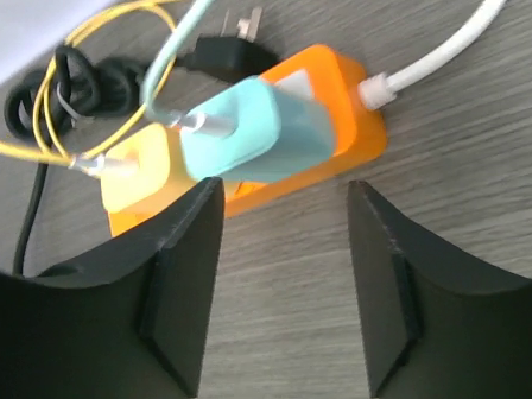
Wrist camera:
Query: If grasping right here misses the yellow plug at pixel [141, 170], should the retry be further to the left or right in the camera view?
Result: left
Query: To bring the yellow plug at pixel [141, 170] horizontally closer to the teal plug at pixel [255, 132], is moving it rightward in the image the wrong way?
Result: no
